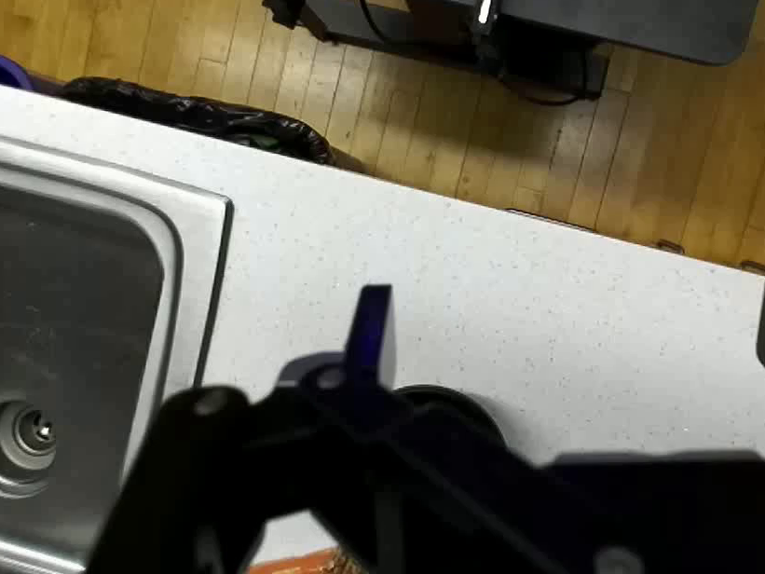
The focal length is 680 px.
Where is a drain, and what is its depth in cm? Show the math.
Pixel: (10, 432)
Edge pixels: (8, 401), (8, 497)
Apparent size = 497 − 401 = 96 px
Actual size ≈ 10.1 cm
Depth = focal length × actual size ÷ apparent size = 680 × 10.1 ÷ 96 = 71.5 cm
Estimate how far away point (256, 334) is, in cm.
55.4
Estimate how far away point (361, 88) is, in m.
1.396
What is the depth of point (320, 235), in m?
0.545
